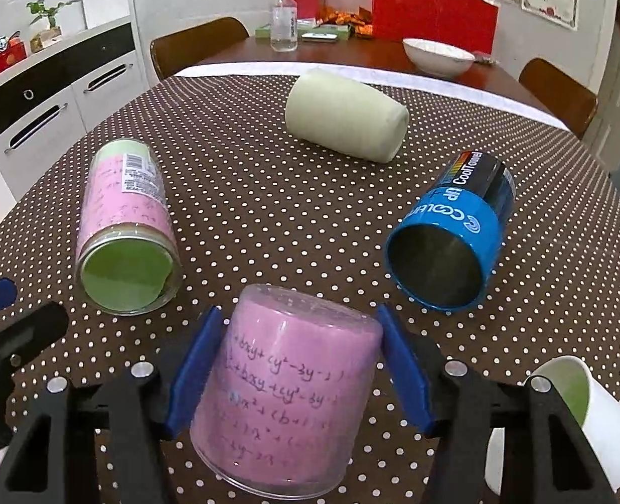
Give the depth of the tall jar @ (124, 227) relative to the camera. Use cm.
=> 14.6 centimetres
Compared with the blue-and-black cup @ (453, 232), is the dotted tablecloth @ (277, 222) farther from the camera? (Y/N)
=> Y
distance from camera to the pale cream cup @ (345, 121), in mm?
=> 260 millimetres
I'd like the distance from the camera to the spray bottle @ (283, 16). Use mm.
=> 576 millimetres
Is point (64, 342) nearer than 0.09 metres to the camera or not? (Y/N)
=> N
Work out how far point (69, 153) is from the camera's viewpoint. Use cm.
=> 32.5 centimetres
